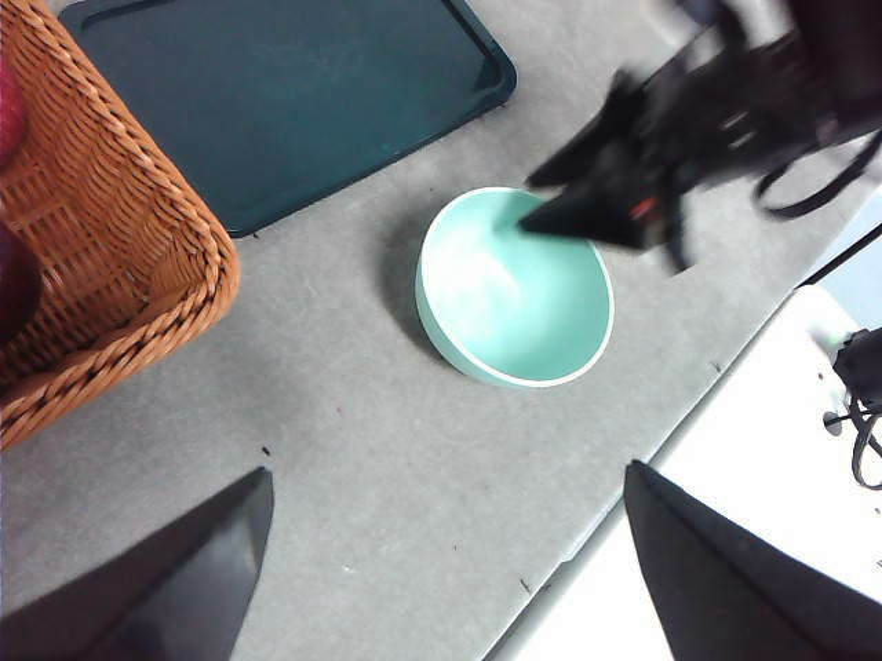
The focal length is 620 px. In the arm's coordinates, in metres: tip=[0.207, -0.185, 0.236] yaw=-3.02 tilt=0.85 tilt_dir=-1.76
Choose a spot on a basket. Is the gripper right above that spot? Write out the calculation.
Basket: at (97, 248)
Where the gripper would land: (310, 571)
Gap right in the picture ≈ -0.122 m
Gap up in the picture ≈ 0.148 m
Picture right, in the arm's axes = (cos(yaw), sin(yaw)) = (cos(-3.02), sin(-3.02)) = (-0.993, -0.121)
Picture up, in the arm's axes = (-sin(yaw), cos(yaw)) = (0.121, -0.993)
Move = gap right × picture right + gap up × picture up = -0.122 × (-0.993, -0.121) + 0.148 × (0.121, -0.993) = (0.139, -0.132) m
New position = tip + move = (0.207, -0.185) + (0.139, -0.132) = (0.346, -0.317) m
Distance to move = √(0.139² + (-0.132)²) = 0.192 m
Lined up (within 0.02 m)? 0.192 ≥ 0.02, so no
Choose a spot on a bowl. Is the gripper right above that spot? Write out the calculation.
Bowl: at (517, 289)
Where the gripper would land: (310, 571)
Gap right in the picture ≈ 0.118 m
Gap up in the picture ≈ 0.177 m
Picture right, in the arm's axes = (cos(yaw), sin(yaw)) = (cos(-3.02), sin(-3.02)) = (-0.993, -0.121)
Picture up, in the arm's axes = (-sin(yaw), cos(yaw)) = (0.121, -0.993)
Move = gap right × picture right + gap up × picture up = 0.118 × (-0.993, -0.121) + 0.177 × (0.121, -0.993) = (-0.096, -0.190) m
New position = tip + move = (0.207, -0.185) + (-0.096, -0.190) = (0.111, -0.375) m
Distance to move = √((-0.096)² + (-0.190)²) = 0.213 m
Lined up (within 0.02 m)? 0.213 ≥ 0.02, so no
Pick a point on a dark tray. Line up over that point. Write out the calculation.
Dark tray: at (277, 97)
Where the gripper would land: (310, 571)
Gap right in the picture ≈ -0.048 m
Gap up in the picture ≈ 0.274 m
Picture right, in the arm's axes = (cos(yaw), sin(yaw)) = (cos(-3.02), sin(-3.02)) = (-0.993, -0.121)
Picture up, in the arm's axes = (-sin(yaw), cos(yaw)) = (0.121, -0.993)
Move = gap right × picture right + gap up × picture up = -0.048 × (-0.993, -0.121) + 0.274 × (0.121, -0.993) = (0.081, -0.266) m
New position = tip + move = (0.207, -0.185) + (0.081, -0.266) = (0.288, -0.451) m
Distance to move = √(0.081² + (-0.266)²) = 0.278 m
Lined up already (within 0.02 m)? 0.278 ≥ 0.02, so no
